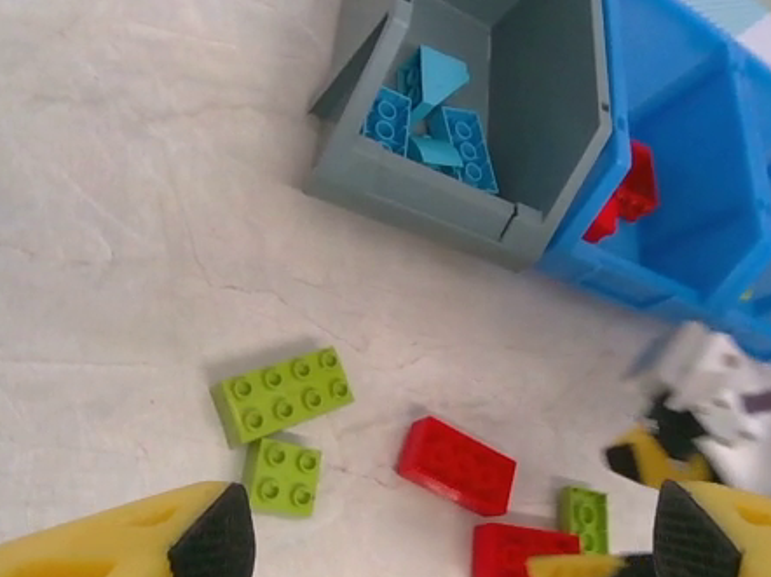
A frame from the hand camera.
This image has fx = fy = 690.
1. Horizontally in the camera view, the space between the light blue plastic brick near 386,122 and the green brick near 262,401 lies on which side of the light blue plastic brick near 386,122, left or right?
left
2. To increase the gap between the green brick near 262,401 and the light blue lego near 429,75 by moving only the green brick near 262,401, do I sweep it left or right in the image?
left
